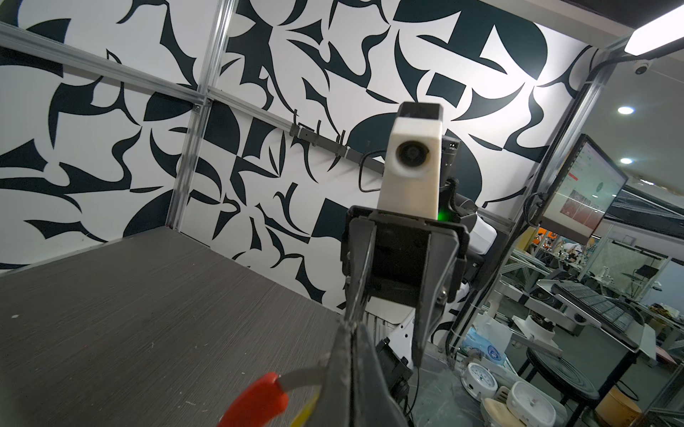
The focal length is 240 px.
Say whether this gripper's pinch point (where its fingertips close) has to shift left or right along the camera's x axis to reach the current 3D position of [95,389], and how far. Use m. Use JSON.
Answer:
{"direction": "left", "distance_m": 0.388}

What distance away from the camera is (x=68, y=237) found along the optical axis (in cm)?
56.5

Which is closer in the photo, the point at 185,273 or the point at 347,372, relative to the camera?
the point at 347,372

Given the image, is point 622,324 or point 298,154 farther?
point 298,154

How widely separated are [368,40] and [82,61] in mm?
635

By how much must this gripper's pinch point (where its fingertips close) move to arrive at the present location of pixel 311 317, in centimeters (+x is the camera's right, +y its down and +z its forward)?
(-11.2, 25.4, 59.2)

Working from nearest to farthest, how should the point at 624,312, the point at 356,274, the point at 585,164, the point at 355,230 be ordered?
the point at 356,274 → the point at 355,230 → the point at 585,164 → the point at 624,312

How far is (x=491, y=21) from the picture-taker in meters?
0.638

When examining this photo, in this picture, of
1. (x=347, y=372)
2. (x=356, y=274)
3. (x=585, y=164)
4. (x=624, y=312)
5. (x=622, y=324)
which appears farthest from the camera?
(x=624, y=312)

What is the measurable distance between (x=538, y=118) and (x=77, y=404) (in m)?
1.074

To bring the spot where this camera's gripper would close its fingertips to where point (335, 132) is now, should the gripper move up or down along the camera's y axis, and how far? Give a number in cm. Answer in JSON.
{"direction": "up", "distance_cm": 25.8}

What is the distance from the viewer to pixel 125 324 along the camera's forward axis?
0.464 meters

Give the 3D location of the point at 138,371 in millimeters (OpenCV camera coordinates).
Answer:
(-361, 265, 405)

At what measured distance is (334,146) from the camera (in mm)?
714

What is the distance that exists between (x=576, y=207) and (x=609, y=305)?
23.8 centimetres

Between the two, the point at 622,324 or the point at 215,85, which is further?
the point at 215,85

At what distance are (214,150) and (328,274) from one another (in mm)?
545

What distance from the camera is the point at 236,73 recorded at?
2.464 feet

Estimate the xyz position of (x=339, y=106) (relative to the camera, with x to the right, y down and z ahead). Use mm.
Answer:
(-35, -277, 722)

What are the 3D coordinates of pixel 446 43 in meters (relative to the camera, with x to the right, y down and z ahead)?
(0.263, -0.415, 0.660)

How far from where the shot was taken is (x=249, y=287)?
2.283ft

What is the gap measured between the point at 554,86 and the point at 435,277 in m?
0.773

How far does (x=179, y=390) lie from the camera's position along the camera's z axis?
404 mm

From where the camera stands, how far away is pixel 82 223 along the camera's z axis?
58.4cm

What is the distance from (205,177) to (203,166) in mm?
34

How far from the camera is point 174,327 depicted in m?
0.498

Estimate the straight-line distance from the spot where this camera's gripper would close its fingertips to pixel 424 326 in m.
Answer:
0.052
